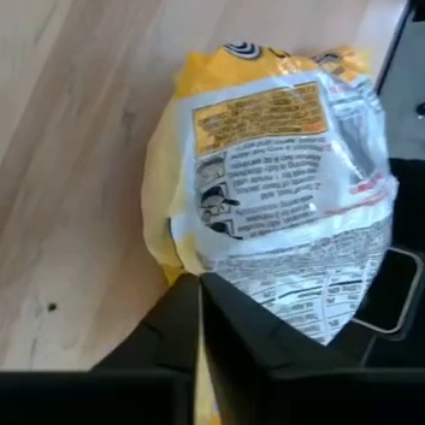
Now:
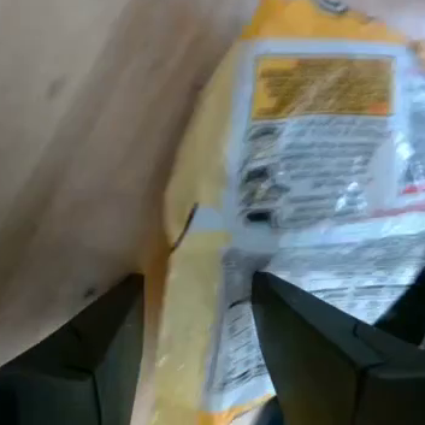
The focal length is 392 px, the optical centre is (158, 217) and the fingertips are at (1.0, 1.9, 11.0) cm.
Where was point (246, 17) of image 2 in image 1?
[167, 57]
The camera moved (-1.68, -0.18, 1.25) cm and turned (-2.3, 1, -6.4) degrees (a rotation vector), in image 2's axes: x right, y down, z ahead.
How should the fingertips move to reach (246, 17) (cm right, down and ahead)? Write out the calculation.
In image 1: (167, 57)
Lens distortion: small
Corrected for the turn = (167, 57) rotated by (2.3, -1, 6.4) degrees = (179, 40)
Parallax in x = 179 − 246 = -67 px
Pixels from centre = 179 − 158 = 21 px
Depth = (focal length × move right − pixels from centre × move ahead) ÷ parallax = (392 × (-1.68) − 21 × 1.25) ÷ (-67) = (-658.56 − 26.25) ÷ (-67) = -684.81 ÷ (-67) = 10.2 cm
Right of the camera = (x − centre x) × depth ÷ focal length = (246 − 158) × 10.2 ÷ 392 = 2.3 cm
Down from the camera = (y − centre y) × depth ÷ focal length = (17 − 217) × 10.2 ÷ 392 = -5.2 cm
From the fingertips = (right, down, depth) − fingertips = (2.3, -5.2, 10.2) − (1.0, 1.9, 11.0) = (1.3, -7.1, -0.8) cm
Would the fingertips close on that exact spot? no
